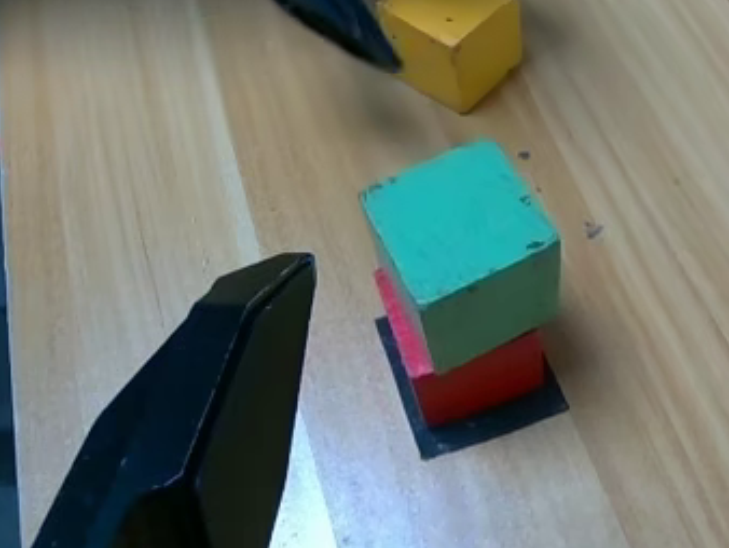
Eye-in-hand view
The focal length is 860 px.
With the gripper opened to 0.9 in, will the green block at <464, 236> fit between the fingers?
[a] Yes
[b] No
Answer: [b]
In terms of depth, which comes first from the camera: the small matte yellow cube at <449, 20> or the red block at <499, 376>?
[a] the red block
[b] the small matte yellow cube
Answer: [a]
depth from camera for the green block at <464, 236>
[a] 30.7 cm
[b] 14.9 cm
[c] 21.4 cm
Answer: [c]
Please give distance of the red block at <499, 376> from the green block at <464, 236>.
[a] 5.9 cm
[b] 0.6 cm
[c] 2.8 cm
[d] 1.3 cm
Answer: [a]
